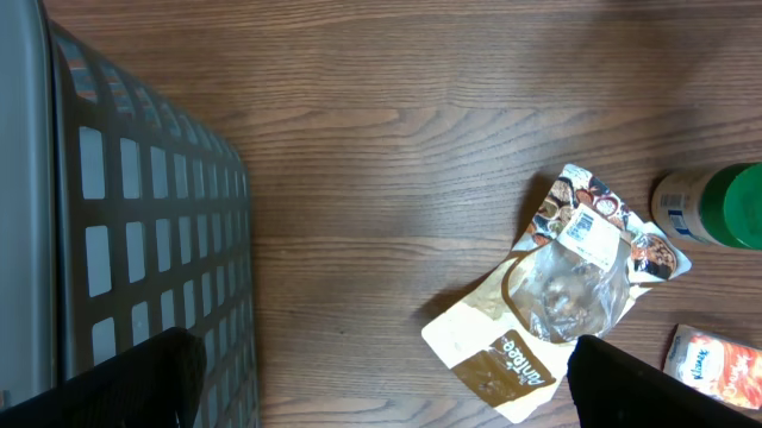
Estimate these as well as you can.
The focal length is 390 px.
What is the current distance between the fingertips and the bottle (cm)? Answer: 32.1
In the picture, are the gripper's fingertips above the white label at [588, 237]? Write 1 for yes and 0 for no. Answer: 0
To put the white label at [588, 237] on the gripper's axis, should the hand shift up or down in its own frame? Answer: down
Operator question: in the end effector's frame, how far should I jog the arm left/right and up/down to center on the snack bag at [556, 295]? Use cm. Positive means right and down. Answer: 15.2, 13.8
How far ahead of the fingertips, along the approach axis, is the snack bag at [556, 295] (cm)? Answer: 20.0
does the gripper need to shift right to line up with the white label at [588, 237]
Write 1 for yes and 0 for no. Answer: 1
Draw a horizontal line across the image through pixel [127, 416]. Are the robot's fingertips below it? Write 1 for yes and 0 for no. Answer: 0
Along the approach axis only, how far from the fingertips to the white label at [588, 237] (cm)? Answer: 20.8
